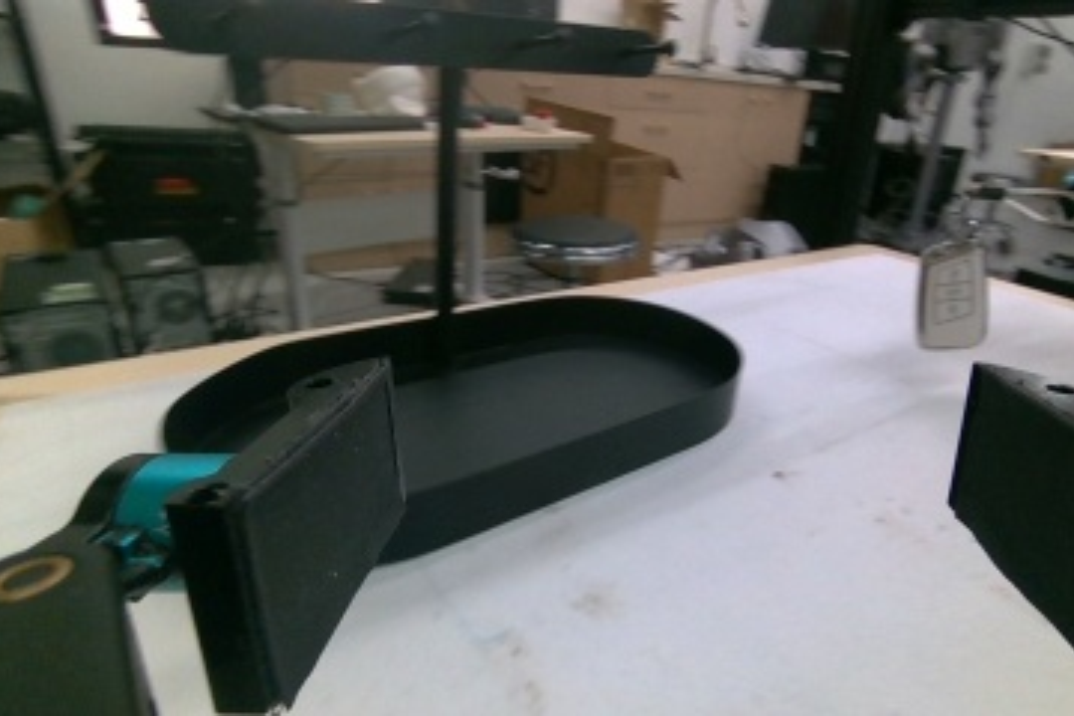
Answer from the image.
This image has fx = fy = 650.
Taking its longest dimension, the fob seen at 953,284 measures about 73 mm.
